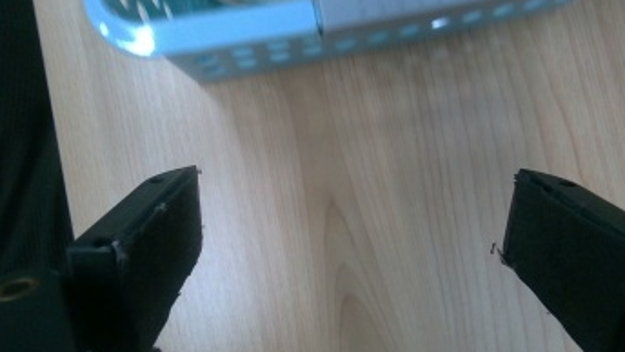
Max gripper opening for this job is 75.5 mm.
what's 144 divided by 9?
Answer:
16
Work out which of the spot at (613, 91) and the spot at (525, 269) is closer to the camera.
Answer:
the spot at (525, 269)
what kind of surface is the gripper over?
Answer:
a light wood-grain tabletop
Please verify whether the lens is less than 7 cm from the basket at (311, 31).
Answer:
no
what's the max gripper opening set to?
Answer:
It's set to 75.5 mm.
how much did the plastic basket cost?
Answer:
can't tell from a photo
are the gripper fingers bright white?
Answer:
No, the gripper fingers are black.
